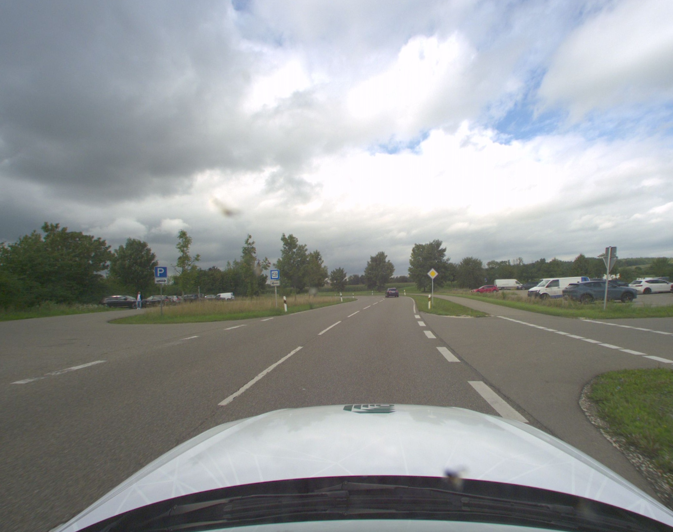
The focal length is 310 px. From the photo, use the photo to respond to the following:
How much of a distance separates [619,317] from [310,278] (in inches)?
1362

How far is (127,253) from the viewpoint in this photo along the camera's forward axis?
53880mm

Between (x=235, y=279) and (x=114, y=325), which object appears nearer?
(x=114, y=325)

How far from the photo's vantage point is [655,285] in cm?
2677

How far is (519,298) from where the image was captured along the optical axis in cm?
2763

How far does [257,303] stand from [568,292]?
72.7 ft

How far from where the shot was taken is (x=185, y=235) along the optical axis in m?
22.8

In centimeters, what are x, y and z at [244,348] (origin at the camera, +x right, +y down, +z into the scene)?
(-223, 202, 784)

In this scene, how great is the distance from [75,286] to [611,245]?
157 ft

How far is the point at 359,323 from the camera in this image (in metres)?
12.7

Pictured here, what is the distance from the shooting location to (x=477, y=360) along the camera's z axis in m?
6.06

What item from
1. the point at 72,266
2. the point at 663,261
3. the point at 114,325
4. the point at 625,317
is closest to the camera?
the point at 625,317

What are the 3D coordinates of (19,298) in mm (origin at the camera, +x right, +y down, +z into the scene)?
(-26989, 2833, 29425)

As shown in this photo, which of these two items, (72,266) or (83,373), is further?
(72,266)

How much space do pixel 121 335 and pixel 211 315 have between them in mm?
6798

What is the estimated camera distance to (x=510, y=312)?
643 inches

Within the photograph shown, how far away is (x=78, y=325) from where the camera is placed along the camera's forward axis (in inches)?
643

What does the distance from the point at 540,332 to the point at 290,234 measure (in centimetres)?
2787

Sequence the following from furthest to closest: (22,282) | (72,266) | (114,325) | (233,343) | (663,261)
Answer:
(663,261) > (72,266) > (22,282) > (114,325) > (233,343)

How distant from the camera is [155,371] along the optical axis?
5.78 m

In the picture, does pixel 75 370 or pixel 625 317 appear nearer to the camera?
pixel 75 370

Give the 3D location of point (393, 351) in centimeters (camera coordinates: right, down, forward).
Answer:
(135, 198, 711)

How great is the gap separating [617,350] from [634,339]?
1926mm
